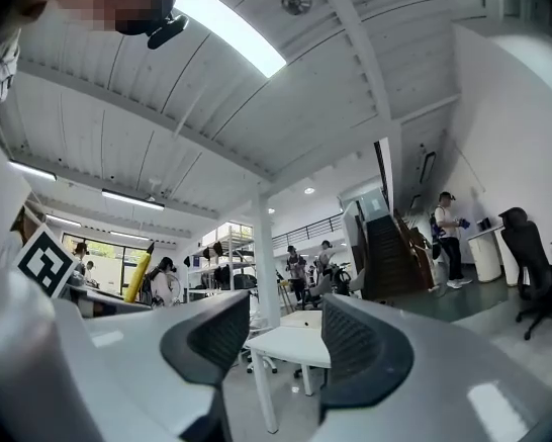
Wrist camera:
which farther point (217, 125) or point (393, 259): Point (393, 259)
point (293, 183) depth from viewpoint: 2.53 m
point (290, 91) camera depth: 1.31 m
3D distance between point (290, 91) and point (393, 259): 4.52 m
range offset point (416, 276) behind point (223, 276): 0.47 m
point (219, 86) depth from viewpoint: 1.18 m
